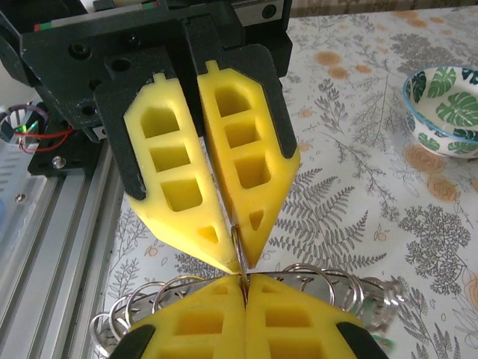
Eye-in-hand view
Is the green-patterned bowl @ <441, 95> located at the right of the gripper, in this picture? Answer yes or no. Yes
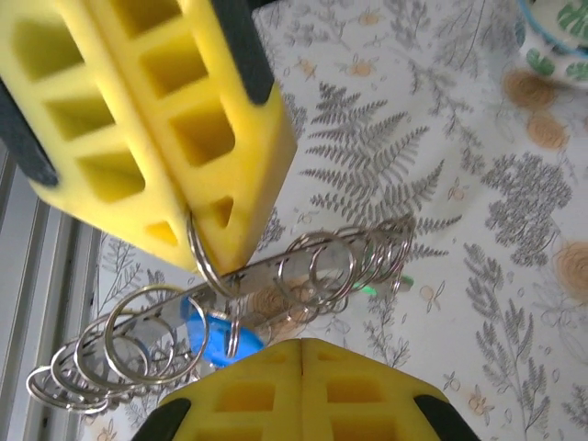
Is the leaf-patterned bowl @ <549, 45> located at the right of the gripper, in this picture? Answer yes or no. Yes
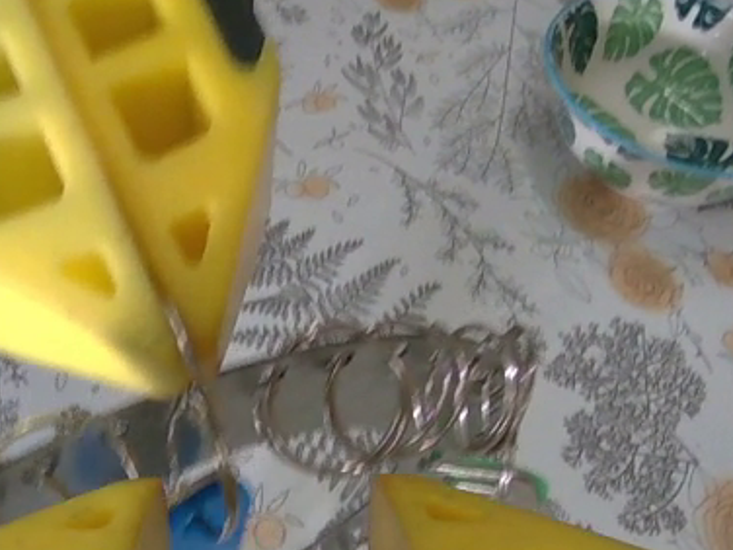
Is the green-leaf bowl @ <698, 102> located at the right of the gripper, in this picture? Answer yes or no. Yes
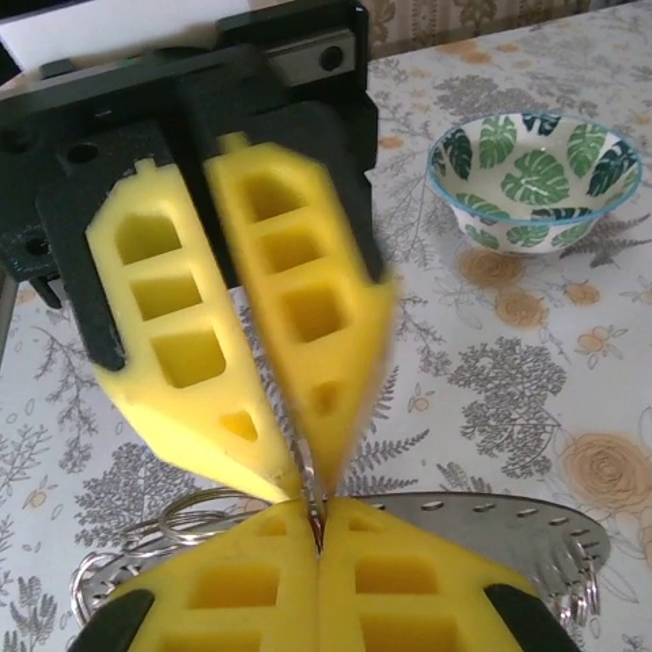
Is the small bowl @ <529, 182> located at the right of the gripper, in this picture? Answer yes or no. Yes
